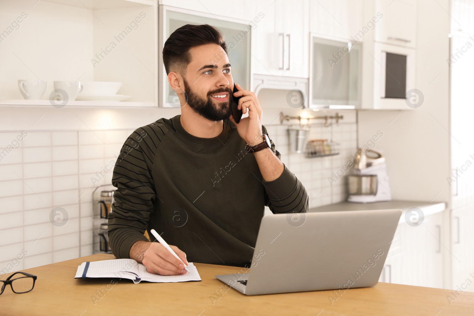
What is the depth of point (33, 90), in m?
1.650
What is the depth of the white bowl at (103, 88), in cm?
183.2
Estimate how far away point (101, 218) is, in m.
2.121
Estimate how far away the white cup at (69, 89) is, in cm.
172.4
